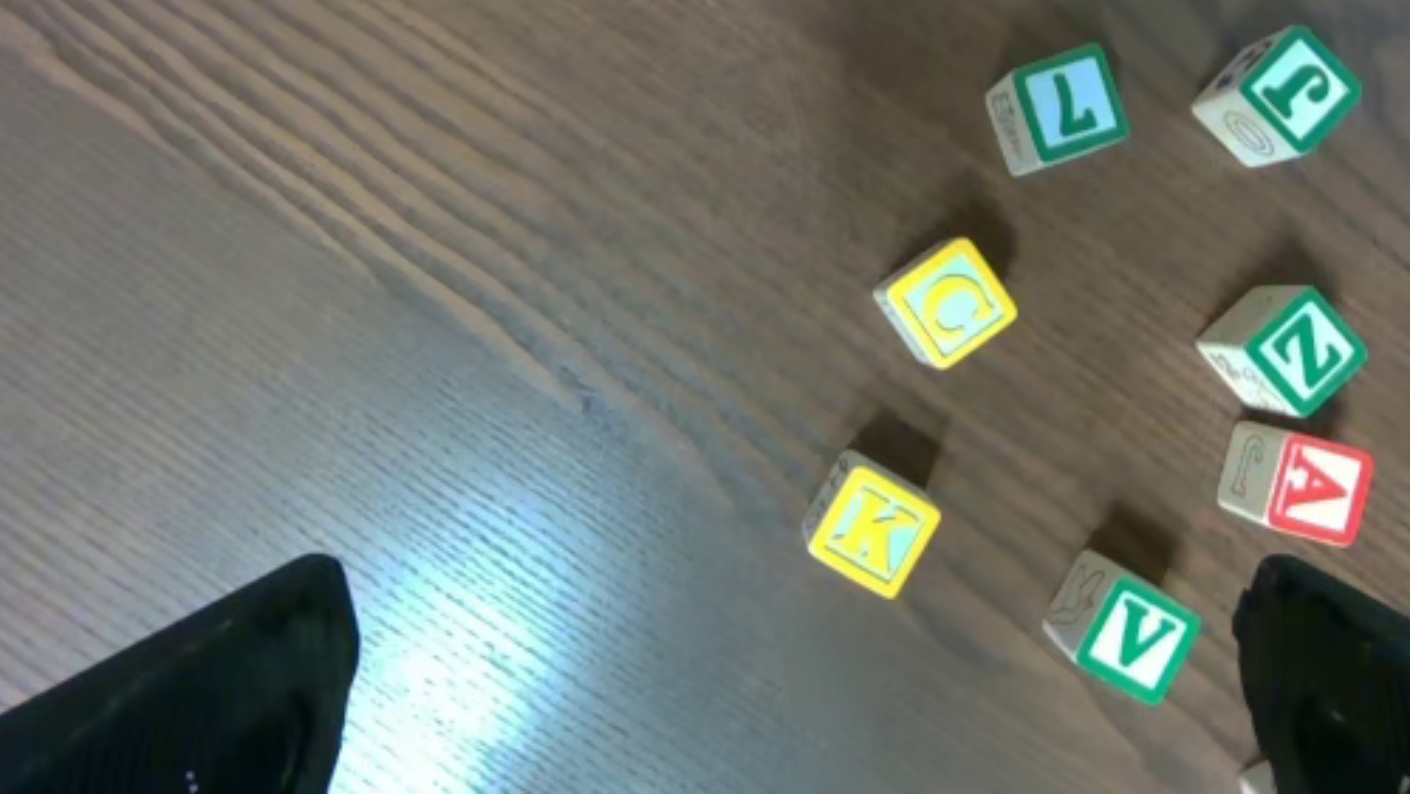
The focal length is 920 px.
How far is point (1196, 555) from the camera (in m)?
0.304
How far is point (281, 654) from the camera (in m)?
0.081
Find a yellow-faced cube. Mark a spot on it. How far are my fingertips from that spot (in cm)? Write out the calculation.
Where the fingertips would meet: pixel (778, 611), depth ~ 9.5 cm
Yellow-faced cube: pixel (942, 298), depth ~ 27.0 cm
Ahead = object depth - fingertip depth = 27.0 - 9.5 = 17.5 cm
Right of the fingertips ~ 4.6 cm
Down from the fingertips ~ -3.0 cm
Total distance = sqrt(ahead**2 + right**2 + down**2) = sqrt(17.5**2 + 4.6**2 + (-3.0)**2) = 18.3 cm
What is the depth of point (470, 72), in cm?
29.4
